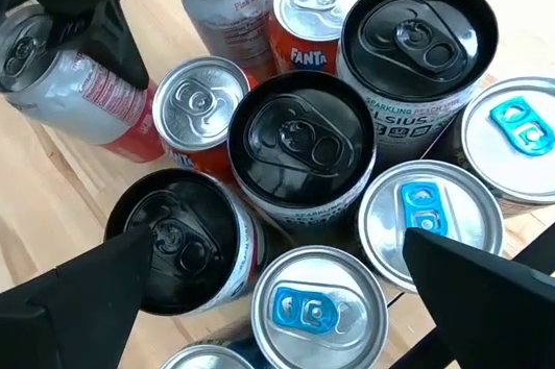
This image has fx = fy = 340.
Question: Suppose the picture is shown in a mirror. Does the plain silver-topped can seen at 511,141 then appear on the right?
Answer: no

Question: Looking through the camera, which side of the plain silver-topped can seen at 511,141 does the placed can seen at 318,308 sit on, right or left?
Answer: left

